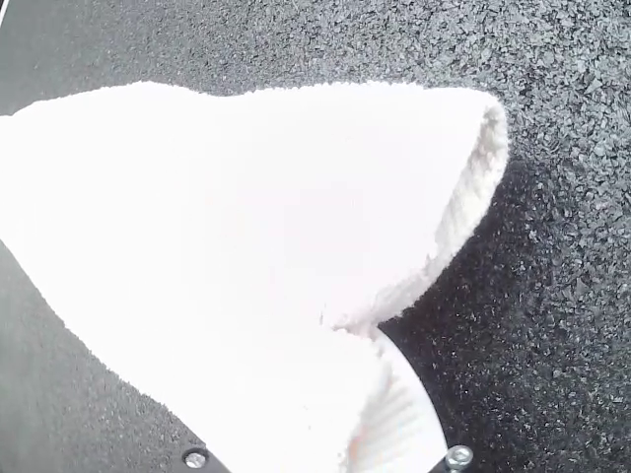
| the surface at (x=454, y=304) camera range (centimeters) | 11.0 |
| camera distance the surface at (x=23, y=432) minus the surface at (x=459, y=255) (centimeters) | 22.8 |
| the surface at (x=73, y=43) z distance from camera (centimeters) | 28.4 |
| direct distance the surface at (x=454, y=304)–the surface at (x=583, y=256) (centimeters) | 3.0 |
